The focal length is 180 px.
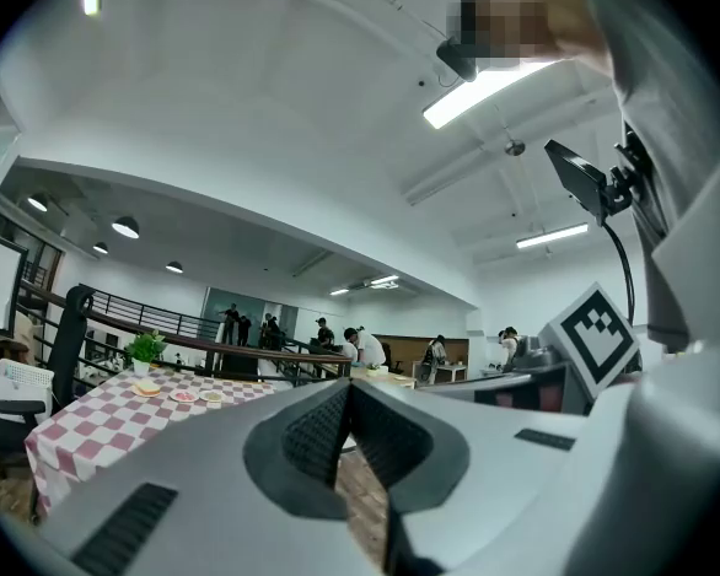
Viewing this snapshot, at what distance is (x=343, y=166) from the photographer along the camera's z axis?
2218 mm

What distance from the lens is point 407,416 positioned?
0.207 feet

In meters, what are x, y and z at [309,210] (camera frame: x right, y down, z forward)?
(-0.530, -0.821, 1.816)

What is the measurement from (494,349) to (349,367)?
150.53 inches

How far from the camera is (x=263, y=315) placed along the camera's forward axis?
5.903 meters

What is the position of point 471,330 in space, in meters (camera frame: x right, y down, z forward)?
(2.672, 1.025, 4.065)

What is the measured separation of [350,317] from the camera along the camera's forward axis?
6.691 meters

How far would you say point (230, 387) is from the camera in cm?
96.1

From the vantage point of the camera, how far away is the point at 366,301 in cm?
667.5

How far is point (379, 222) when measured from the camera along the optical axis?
2.442 meters

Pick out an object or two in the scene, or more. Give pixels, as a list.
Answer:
- plates (183, 397)

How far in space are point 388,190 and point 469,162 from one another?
4.054 feet

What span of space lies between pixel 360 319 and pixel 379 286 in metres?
1.566

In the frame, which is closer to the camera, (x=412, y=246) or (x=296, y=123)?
(x=296, y=123)

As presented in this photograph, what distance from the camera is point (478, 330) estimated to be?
394.3cm

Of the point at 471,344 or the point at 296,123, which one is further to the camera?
the point at 471,344

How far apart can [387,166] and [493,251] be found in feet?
10.619
